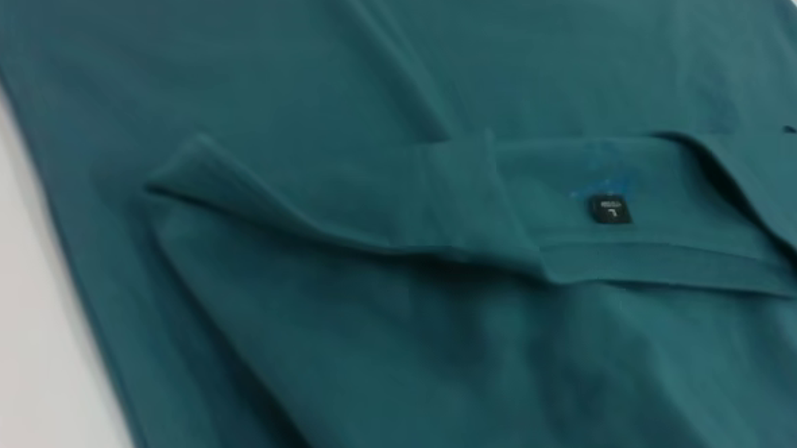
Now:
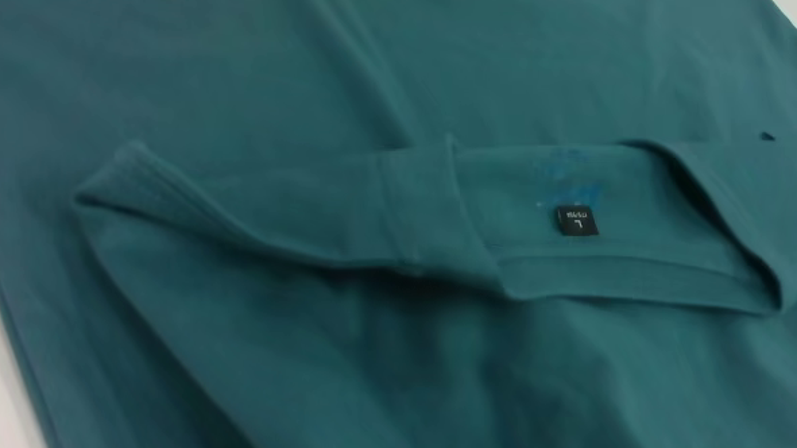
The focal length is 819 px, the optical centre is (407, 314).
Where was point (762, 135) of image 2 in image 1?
[785, 128]
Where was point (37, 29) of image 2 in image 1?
[95, 32]
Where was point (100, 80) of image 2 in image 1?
[156, 80]
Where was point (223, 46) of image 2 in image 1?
[268, 47]
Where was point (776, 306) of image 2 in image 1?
out of view
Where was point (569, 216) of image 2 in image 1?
[604, 205]
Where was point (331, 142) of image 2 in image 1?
[373, 136]
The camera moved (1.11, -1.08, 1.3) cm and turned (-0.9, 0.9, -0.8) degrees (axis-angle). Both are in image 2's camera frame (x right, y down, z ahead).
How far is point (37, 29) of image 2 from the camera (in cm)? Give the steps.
Same point in image 1: (95, 32)
Lens distortion: small
With the camera's turn undone = (95, 32) rotated by (0.9, -0.9, 0.8) degrees = (82, 11)
Shift in x = 82 − 37 = 45 px
Pixels from centre = 82 − 407 = -325 px
Depth = (focal length × move right − pixels from centre × move ahead) ÷ shift = (819 × 1.11 − (-325) × 1.3) ÷ 45 = (909.09 − (-422.5)) ÷ 45 = 1331.59 ÷ 45 = 29.6 cm
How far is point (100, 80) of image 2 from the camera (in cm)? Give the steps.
Same point in image 1: (156, 80)
Lens distortion: small
With the camera's turn undone = (156, 80) rotated by (0.9, -0.9, 0.8) degrees = (144, 61)
Shift in x = 144 − 100 = 44 px
Pixels from centre = 144 − 407 = -263 px
Depth = (focal length × move right − pixels from centre × move ahead) ÷ shift = (819 × 1.11 − (-263) × 1.3) ÷ 44 = (909.09 − (-341.9)) ÷ 44 = 1250.99 ÷ 44 = 28.4 cm
